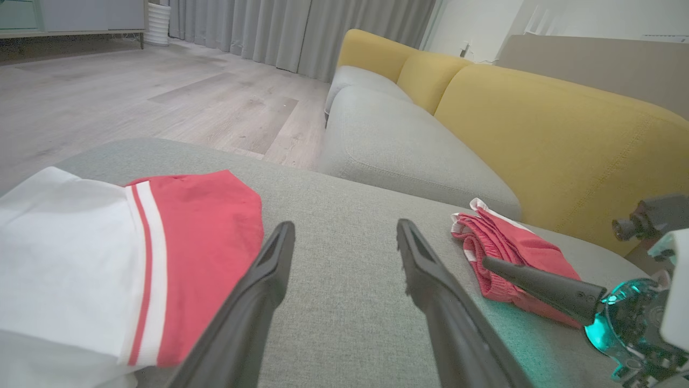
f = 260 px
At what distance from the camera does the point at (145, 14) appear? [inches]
Roughly 86.9 in from the viewpoint.
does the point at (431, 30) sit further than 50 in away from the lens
Yep
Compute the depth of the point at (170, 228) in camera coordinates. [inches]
Looks like 7.7 in.
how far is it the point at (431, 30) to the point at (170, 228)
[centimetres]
Close to 361.2 cm.
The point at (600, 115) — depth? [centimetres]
Roughly 64.2 cm.
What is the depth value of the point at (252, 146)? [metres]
I'd say 1.298 m.
